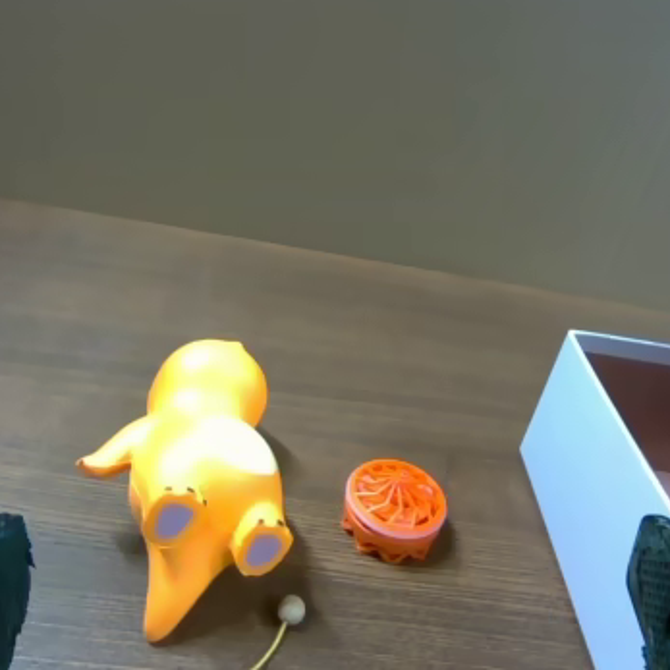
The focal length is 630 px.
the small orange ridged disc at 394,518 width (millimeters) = 49
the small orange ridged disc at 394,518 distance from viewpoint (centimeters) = 30
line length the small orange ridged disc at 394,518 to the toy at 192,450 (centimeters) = 11
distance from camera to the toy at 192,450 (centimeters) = 25
